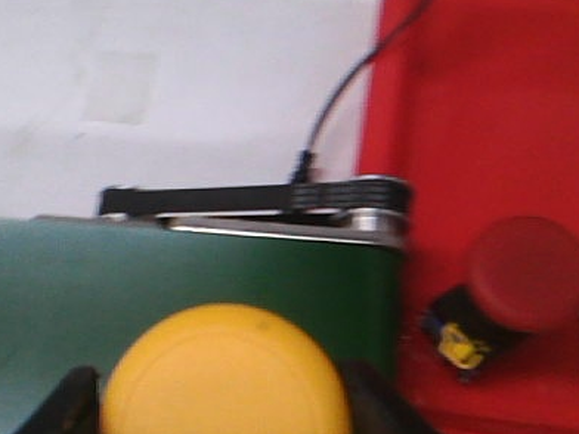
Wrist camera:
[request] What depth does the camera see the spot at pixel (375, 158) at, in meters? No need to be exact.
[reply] 0.30 m.
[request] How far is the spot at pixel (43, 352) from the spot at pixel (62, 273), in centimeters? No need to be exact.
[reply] 3 cm.
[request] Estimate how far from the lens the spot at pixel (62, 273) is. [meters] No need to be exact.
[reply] 0.24 m.
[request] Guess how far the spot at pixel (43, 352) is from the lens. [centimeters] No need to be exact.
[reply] 23 cm.
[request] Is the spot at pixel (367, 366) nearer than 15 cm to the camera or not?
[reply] Yes.
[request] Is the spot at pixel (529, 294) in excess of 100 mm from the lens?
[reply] Yes.
